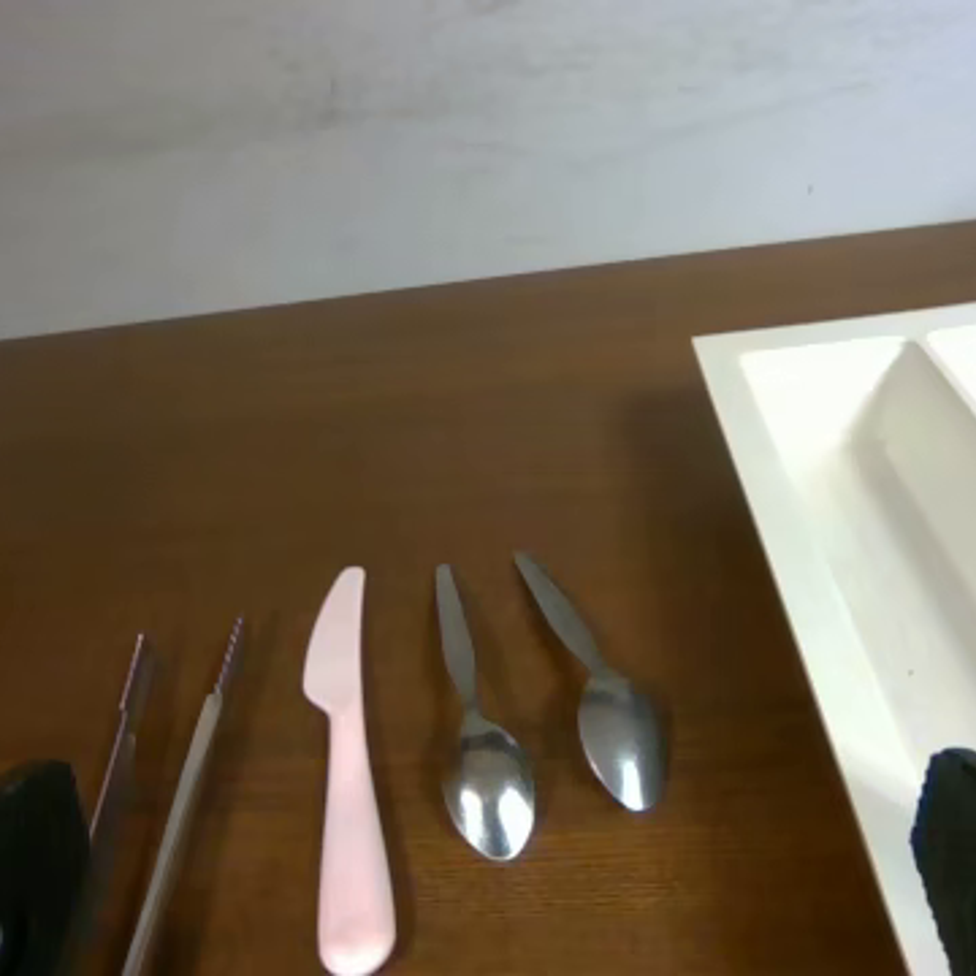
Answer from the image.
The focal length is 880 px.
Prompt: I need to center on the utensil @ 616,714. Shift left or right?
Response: right

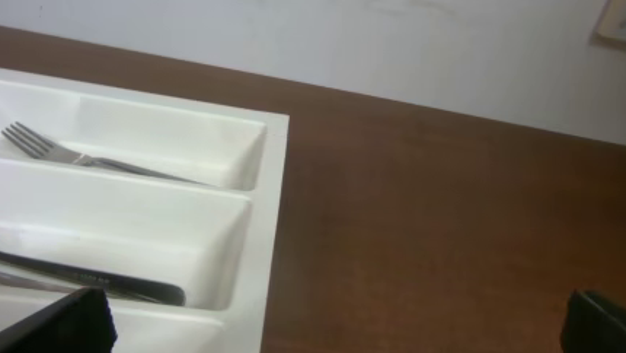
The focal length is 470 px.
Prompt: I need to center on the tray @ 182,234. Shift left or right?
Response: left

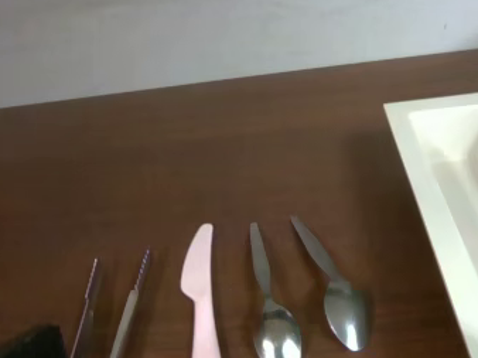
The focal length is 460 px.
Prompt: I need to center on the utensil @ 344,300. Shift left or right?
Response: right

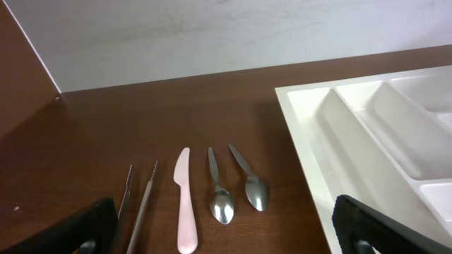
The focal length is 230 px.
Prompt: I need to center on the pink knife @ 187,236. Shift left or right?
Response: left

